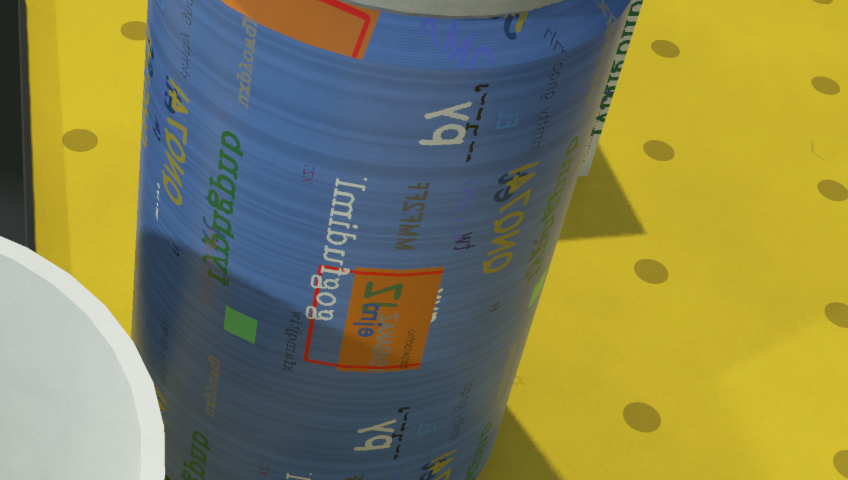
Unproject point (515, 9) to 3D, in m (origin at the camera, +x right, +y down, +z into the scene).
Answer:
(0.013, -0.033, 0.216)

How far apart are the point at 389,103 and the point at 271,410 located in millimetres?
73

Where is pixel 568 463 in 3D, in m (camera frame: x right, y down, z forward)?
(0.031, 0.047, 0.324)

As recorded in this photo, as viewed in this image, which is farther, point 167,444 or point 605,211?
point 605,211

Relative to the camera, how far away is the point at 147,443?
197 mm

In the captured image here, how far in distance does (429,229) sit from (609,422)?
0.370ft

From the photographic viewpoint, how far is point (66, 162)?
36.6cm

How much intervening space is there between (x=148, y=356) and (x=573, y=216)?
13.5cm

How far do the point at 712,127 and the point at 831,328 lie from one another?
75 millimetres

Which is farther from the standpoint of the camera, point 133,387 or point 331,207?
point 331,207

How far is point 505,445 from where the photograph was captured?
325mm

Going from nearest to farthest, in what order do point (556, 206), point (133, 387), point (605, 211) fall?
point (133, 387)
point (556, 206)
point (605, 211)

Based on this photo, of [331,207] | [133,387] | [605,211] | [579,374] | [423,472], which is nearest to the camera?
[133,387]

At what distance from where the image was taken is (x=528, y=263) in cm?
26.0

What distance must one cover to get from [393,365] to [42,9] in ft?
0.640

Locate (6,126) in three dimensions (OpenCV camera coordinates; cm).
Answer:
(-9.8, -2.7, 35.9)

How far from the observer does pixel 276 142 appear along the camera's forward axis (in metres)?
0.228

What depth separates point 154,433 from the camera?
7.81 inches

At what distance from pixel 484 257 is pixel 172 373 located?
6.7 cm

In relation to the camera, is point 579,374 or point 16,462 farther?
point 579,374

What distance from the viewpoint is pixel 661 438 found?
334 millimetres

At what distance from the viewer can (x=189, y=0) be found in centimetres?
22.5

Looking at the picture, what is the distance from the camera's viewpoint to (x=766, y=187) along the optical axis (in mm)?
403
